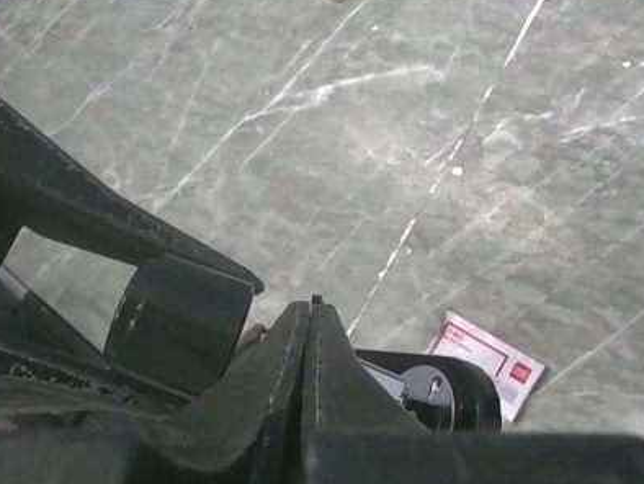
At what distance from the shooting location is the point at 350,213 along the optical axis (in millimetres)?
449

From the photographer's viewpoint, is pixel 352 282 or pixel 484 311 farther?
pixel 352 282

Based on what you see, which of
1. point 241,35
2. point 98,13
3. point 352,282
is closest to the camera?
point 352,282

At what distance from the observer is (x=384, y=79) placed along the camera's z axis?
45.6 cm

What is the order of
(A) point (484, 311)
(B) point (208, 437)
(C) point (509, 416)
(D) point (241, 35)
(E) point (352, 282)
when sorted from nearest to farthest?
1. (B) point (208, 437)
2. (C) point (509, 416)
3. (A) point (484, 311)
4. (E) point (352, 282)
5. (D) point (241, 35)

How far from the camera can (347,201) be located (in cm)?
45.1

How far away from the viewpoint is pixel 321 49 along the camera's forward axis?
48.2 centimetres

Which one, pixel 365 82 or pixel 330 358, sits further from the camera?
pixel 365 82

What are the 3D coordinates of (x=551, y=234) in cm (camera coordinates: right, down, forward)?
(14.1, -0.5, 39.1)

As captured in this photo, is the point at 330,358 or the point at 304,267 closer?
the point at 330,358

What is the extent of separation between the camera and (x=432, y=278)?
0.42 meters

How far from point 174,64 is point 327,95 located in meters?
0.15

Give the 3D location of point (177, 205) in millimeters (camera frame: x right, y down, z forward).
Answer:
(-114, -29, 511)

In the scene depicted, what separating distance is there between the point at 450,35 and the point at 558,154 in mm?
115

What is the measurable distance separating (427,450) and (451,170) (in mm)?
403

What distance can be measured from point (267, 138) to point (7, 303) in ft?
0.91

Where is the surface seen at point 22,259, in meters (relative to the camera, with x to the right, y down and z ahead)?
(-0.265, 0.015, 0.572)

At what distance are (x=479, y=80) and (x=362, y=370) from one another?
36.3 cm

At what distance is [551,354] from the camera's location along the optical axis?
14.91 inches

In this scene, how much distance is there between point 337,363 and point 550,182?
12.97 inches

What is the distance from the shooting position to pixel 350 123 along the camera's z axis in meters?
0.46

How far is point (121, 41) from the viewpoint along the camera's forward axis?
569 millimetres

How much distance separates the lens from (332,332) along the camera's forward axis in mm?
121
